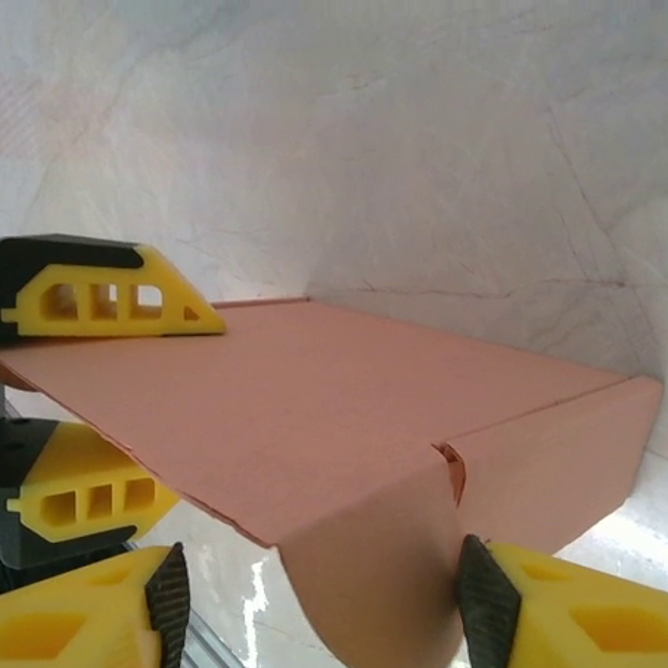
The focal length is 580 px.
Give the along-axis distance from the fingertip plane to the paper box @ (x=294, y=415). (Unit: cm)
3.4cm ahead.
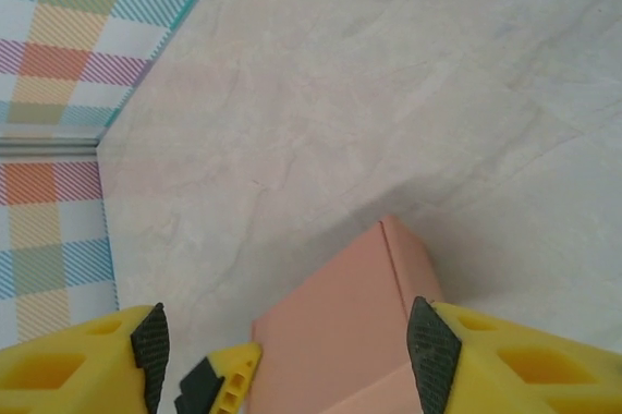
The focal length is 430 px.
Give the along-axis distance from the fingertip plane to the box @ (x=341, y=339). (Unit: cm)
11.3cm ahead.
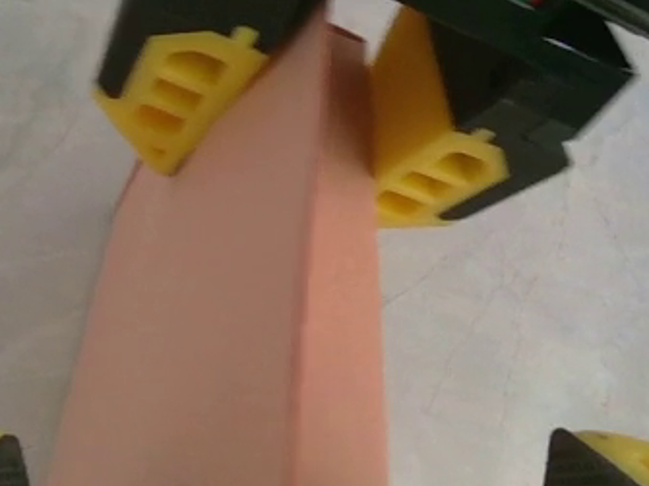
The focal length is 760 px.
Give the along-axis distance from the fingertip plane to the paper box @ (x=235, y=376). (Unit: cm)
0.9cm ahead.
